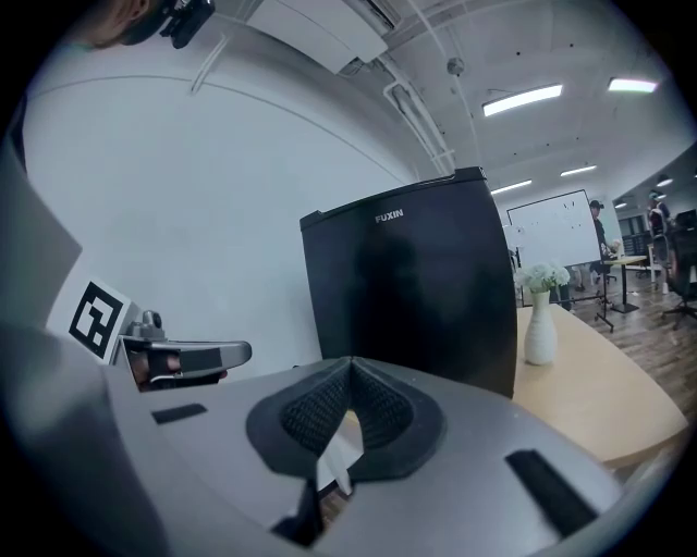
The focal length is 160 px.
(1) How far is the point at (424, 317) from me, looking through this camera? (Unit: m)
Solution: The camera is 0.274m from the point at (424, 317).
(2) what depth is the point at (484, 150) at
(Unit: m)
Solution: 2.592m or so.
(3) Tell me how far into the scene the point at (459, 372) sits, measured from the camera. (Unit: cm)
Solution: 24.9cm from the camera.
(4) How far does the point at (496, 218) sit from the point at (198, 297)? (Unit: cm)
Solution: Close to 74.8cm.
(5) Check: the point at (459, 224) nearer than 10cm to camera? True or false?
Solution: false
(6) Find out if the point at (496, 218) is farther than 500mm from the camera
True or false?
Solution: false
